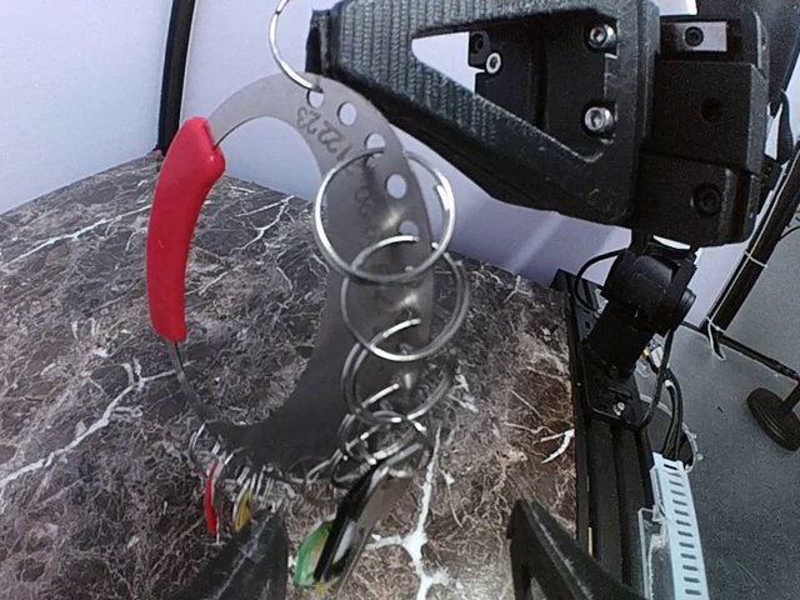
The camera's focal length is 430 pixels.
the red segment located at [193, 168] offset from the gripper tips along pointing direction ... 3.5 centimeters
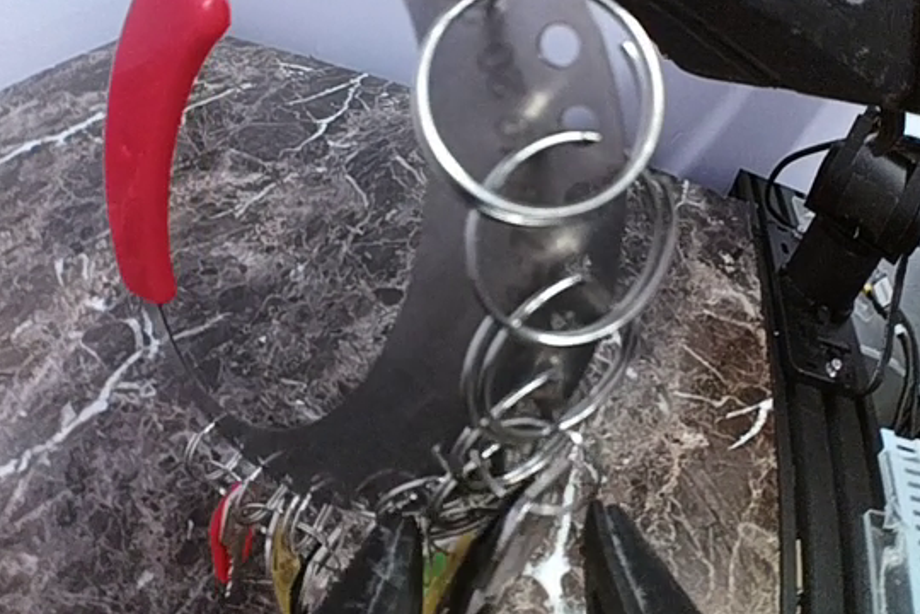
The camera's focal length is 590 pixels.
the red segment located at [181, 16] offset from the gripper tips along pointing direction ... 1.3 centimeters
